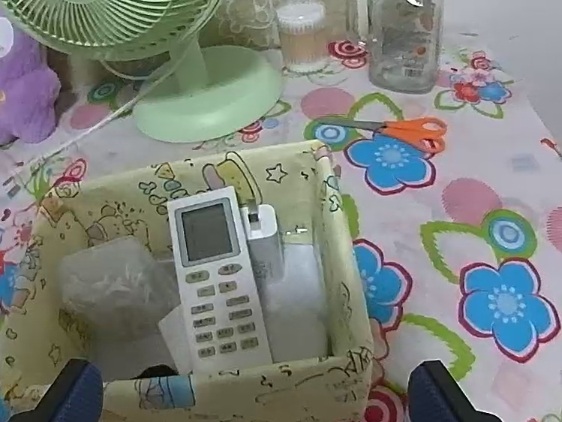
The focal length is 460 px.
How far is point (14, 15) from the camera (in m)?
0.339
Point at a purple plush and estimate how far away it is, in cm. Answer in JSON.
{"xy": [13, 87], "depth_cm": 47.4}
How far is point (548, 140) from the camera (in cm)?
38.8
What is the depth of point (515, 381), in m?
0.263
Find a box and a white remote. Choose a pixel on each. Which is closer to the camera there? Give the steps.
Box: pixel (322, 392), depth ≈ 21.4 cm
White remote: pixel (217, 287), depth ≈ 26.1 cm
Depths: 21.4 < 26.1
Closer to the camera: box
